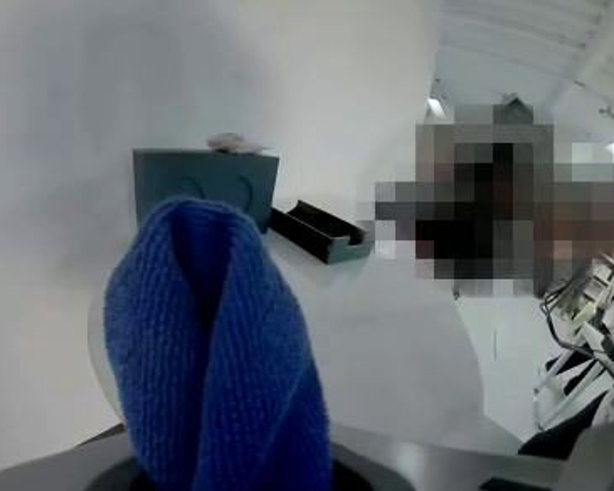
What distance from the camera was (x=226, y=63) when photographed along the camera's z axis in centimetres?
49.8

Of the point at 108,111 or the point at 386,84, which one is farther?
the point at 386,84

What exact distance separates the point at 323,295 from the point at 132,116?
0.449 metres

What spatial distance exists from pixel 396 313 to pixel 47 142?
0.595m

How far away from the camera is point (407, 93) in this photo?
57.67 inches

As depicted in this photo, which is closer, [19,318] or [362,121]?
[19,318]

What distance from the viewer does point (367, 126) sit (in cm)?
116.8

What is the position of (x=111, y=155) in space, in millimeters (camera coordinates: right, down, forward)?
(-330, -178, 362)

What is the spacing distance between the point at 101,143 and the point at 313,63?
2.144 feet

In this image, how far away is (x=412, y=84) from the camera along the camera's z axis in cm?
150.0

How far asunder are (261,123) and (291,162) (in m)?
0.182

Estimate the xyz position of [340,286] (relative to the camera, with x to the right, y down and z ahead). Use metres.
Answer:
(0.052, 0.061, 0.388)

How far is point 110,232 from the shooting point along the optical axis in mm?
397

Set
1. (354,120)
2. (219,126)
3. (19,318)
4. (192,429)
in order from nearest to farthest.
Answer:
1. (192,429)
2. (19,318)
3. (219,126)
4. (354,120)

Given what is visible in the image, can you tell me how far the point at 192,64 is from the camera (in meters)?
0.435

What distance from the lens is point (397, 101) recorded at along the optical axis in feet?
4.487

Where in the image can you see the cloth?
(211, 352)

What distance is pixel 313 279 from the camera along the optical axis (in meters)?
0.384
